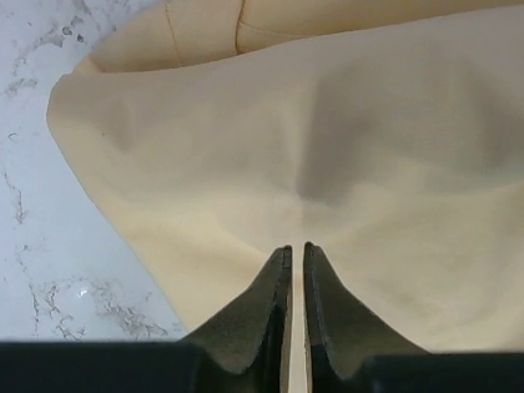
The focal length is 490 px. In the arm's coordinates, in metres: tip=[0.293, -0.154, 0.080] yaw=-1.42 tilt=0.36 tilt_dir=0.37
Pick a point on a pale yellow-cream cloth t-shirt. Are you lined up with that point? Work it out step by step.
Pale yellow-cream cloth t-shirt: at (473, 130)
Where the gripper would land: (301, 226)
Error right in the picture ≈ 0.048 m
Error up in the picture ≈ 0.041 m
Picture right, in the arm's axes = (cos(yaw), sin(yaw)) = (cos(-1.42), sin(-1.42)) = (0.150, -0.989)
Picture up, in the arm's axes = (-sin(yaw), cos(yaw)) = (0.989, 0.150)
Move = error right × picture right + error up × picture up = 0.048 × (0.150, -0.989) + 0.041 × (0.989, 0.150) = (0.048, -0.041) m
Target = tip + move = (0.293, -0.154) + (0.048, -0.041) = (0.341, -0.195) m
Distance to move = √(0.048² + (-0.041)²) = 0.063 m
Lined up (within 0.02 m)? 0.063 ≥ 0.02, so no
